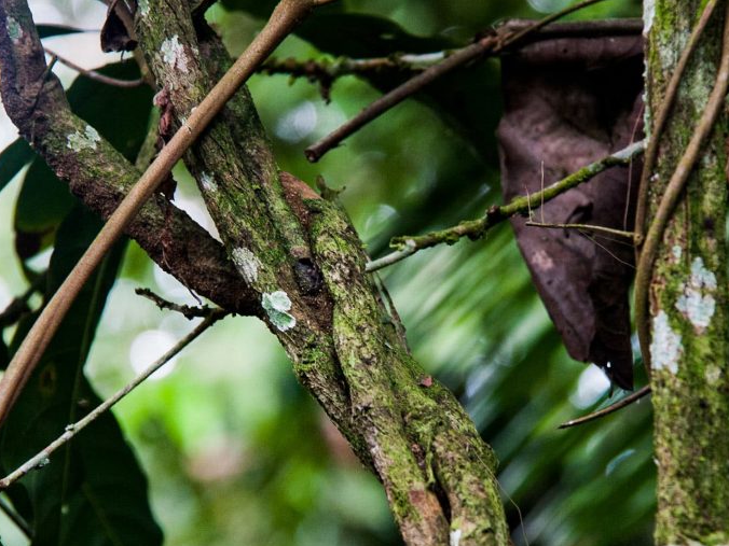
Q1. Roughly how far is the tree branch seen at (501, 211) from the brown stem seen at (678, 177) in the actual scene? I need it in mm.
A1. 115 mm.

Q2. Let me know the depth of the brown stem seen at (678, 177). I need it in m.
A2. 0.444 m.

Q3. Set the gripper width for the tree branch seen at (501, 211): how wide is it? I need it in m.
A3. 0.006 m.

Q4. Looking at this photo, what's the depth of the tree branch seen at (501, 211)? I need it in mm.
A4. 549 mm.

